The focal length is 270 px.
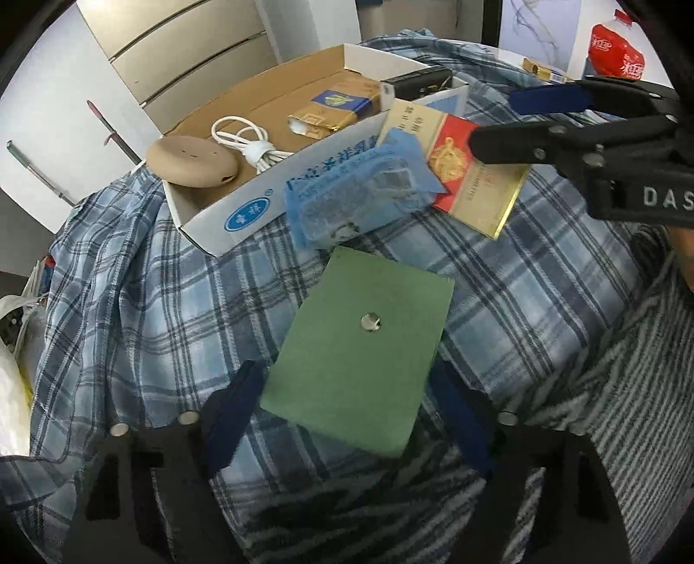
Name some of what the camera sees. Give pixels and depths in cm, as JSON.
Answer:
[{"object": "flat green snap pouch", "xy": [355, 347], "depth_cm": 12.1}, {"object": "crumpled blue packet", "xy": [360, 191], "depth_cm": 11.8}]

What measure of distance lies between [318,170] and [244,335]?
108mm

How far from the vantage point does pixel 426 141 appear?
0.12 metres

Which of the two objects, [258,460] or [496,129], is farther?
[258,460]

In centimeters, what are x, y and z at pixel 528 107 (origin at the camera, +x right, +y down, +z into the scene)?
(11.3, -11.6, 10.7)

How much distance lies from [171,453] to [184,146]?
0.21 m

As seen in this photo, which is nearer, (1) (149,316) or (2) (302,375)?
(2) (302,375)

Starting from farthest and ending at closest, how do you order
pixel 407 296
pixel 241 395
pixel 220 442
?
pixel 407 296 > pixel 241 395 > pixel 220 442

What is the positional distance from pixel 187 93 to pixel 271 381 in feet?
3.41

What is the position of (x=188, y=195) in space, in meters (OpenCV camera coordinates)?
(-0.122, -0.075, 0.169)

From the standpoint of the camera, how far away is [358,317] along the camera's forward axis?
12.8 centimetres

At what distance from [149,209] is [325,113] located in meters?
0.18

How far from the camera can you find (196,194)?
0.599ft

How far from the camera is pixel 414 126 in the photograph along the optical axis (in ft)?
0.41

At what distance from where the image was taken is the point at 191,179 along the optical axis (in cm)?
14.9

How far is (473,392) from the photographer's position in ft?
0.27

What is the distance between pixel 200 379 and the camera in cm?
13.6

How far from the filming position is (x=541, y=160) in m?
0.08
